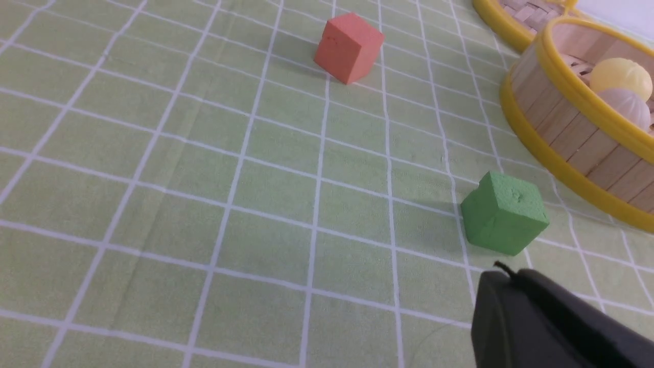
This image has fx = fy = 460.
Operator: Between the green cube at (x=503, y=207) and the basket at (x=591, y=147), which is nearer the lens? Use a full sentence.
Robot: Looking at the basket at (x=591, y=147) and the green cube at (x=503, y=207), the camera sits closer to the green cube.
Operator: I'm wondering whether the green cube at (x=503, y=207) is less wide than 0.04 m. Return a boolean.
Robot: false
